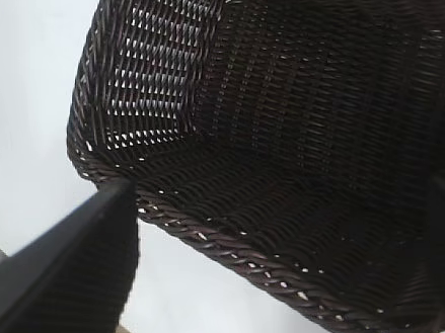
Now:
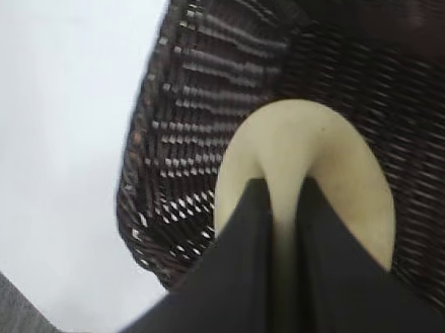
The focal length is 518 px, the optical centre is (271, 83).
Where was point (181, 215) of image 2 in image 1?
[123, 144]
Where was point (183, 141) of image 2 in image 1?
[127, 86]
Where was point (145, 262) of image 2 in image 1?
[86, 174]
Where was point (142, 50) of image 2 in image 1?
hidden
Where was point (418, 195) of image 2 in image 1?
[316, 121]
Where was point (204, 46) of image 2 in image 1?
[143, 6]
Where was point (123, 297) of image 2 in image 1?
hidden
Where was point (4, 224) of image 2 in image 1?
out of view
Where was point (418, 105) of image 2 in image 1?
[318, 50]
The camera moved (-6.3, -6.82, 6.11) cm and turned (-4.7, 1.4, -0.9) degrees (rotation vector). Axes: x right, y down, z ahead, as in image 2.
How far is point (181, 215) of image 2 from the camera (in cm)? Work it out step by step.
In image 1: (123, 144)
Lens distortion: small
Without the rotation = (123, 144) rotated by (4.7, -1.4, 0.9) degrees = (110, 99)
Disparity in y = 99 - 215 = -116 px
Pixels from centre = 99 - 83 = 16 px
Depth = (focal length * move down - pixels from centre * move ahead) / disparity = (518 * (-6.82) - 16 * 6.11) / (-116) = (-3532.76 - 97.76) / (-116) = -3630.52 / (-116) = 31.3 cm
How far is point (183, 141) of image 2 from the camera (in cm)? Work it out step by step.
In image 1: (127, 86)
Lens distortion: small
Without the rotation = (127, 86) rotated by (4.7, -1.4, 0.9) degrees = (113, 41)
Disparity in y = 41 - 141 = -100 px
Pixels from centre = 41 - 83 = -42 px
Depth = (focal length * move down - pixels from centre * move ahead) / disparity = (518 * (-6.82) - (-42) * 6.11) / (-100) = (-3532.76 - (-256.62)) / (-100) = -3276.14 / (-100) = 32.8 cm
